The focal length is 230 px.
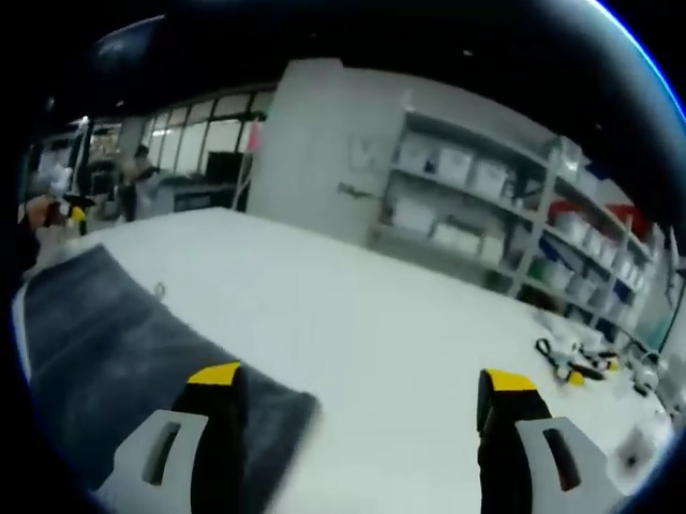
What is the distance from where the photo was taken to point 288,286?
482 mm

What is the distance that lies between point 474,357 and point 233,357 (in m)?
0.427

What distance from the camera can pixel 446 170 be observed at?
1.648 m

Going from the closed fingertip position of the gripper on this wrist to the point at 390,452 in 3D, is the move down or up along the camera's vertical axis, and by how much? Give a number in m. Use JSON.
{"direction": "down", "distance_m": 0.148}

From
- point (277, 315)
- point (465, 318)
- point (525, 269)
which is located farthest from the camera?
point (525, 269)

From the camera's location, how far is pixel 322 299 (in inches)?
18.37

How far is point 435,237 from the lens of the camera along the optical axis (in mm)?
2100

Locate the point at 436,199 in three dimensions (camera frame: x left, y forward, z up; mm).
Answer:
(-865, 2332, 744)

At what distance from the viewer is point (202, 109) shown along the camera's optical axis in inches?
114.84

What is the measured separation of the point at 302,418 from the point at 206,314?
0.792 ft

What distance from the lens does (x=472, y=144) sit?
1.863 meters

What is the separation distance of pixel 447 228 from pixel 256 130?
2.468 m

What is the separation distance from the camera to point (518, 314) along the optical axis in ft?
2.199

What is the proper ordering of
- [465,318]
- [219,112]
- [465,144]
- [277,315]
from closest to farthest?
[277,315] < [465,318] < [465,144] < [219,112]

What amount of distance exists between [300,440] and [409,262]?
2429 mm

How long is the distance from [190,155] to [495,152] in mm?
5133

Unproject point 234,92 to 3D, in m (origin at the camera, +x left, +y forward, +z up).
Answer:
(2.215, 2.678, 3.112)

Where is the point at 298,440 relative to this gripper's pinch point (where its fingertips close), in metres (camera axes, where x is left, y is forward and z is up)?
(0.069, 0.037, -0.111)

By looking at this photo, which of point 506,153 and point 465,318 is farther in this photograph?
point 506,153

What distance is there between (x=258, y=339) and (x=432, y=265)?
7.796 ft

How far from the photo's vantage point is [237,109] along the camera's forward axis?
113.09 inches

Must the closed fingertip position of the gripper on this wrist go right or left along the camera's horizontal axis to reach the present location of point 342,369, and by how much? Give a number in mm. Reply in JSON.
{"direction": "left", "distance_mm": 34}

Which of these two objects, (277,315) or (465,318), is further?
(465,318)

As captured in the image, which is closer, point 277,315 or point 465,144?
point 277,315

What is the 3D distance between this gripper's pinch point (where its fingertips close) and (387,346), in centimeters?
26.2

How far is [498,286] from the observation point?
2.359 meters

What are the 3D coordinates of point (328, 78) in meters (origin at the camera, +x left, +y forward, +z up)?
(0.371, 2.068, 2.328)
